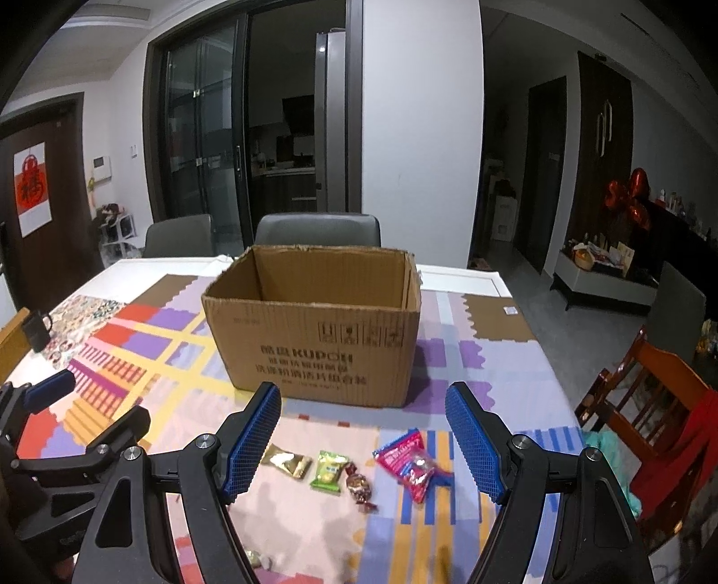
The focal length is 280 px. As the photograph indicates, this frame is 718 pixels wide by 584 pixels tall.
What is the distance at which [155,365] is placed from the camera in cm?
37.1

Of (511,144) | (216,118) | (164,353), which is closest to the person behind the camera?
(164,353)

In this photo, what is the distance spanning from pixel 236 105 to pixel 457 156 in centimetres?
128.7

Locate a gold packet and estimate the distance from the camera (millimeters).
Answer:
(287,463), 255 millimeters

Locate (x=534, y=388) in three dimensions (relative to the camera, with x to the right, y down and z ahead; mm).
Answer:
(254, 117, 342)

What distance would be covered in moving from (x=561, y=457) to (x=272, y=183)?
12.299 feet

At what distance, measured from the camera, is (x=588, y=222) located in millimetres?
1735

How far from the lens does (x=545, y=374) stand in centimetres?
36.3

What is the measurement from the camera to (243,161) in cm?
137.4

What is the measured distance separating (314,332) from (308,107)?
11.935 feet

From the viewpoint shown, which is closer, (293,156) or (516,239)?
(516,239)

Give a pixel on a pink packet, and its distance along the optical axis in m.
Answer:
(411,465), 0.240 m

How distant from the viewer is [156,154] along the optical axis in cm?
133.7

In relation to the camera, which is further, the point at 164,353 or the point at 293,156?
the point at 293,156

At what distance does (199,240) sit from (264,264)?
67.2 centimetres

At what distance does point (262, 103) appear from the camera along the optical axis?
2.74m

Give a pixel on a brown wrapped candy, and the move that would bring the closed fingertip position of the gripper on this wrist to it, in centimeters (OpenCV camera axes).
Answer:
[359, 488], offset (-0.5, 13.5, 9.8)

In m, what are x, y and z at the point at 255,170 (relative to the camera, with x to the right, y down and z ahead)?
(-1.431, -1.851, 3.153)

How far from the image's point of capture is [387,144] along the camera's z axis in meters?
1.17

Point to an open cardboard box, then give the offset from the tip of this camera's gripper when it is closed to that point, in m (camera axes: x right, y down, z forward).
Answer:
(314,342), offset (-0.050, -0.004, 0.145)

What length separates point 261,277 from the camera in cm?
40.4

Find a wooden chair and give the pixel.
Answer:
(646, 404)

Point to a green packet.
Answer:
(330, 470)
